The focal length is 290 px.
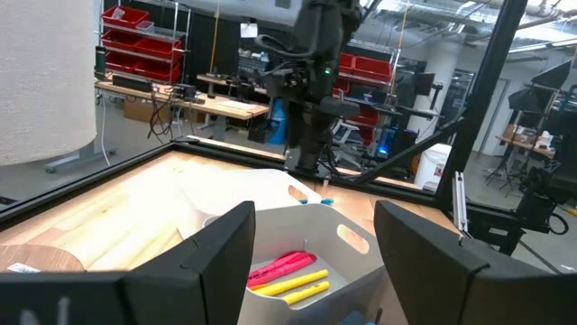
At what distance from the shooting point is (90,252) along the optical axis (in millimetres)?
357

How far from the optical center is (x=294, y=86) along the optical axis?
431 millimetres

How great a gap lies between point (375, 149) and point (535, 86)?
252.7cm

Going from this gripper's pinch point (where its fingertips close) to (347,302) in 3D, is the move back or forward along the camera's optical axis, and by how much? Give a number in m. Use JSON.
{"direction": "forward", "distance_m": 0.176}

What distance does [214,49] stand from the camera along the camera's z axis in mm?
4549

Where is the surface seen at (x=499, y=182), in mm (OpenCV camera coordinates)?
(3109, 262, 4303)

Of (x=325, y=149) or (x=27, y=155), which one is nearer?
(x=27, y=155)

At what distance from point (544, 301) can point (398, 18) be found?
16.915 ft

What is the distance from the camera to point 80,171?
7.987ft

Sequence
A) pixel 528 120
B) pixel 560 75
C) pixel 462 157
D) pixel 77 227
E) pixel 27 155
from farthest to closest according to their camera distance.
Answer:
pixel 528 120, pixel 560 75, pixel 462 157, pixel 77 227, pixel 27 155

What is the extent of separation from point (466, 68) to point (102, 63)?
472.1 centimetres

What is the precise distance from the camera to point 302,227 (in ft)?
1.390

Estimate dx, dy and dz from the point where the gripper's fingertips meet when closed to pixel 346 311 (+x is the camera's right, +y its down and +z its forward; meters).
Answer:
(0.046, 0.127, 0.181)

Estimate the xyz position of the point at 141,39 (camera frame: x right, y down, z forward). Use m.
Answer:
(-1.784, -1.497, 3.446)

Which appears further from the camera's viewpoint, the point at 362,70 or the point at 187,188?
the point at 362,70

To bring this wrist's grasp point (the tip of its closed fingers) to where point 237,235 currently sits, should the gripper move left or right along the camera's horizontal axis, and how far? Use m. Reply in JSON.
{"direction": "left", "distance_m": 0.025}

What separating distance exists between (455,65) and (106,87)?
4591 millimetres

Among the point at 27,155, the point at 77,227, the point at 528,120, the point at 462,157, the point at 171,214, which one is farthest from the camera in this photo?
the point at 528,120

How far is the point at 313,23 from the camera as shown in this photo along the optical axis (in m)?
0.379

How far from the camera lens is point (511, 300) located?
0.049 m

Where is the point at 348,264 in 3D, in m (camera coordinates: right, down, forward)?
(0.078, 0.136, 0.398)

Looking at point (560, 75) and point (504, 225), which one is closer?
point (504, 225)

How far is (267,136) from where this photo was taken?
92.26 inches

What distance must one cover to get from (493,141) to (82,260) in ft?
18.526

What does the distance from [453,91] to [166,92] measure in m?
4.067

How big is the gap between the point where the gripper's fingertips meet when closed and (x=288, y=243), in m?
0.322

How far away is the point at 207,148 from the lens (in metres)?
0.812
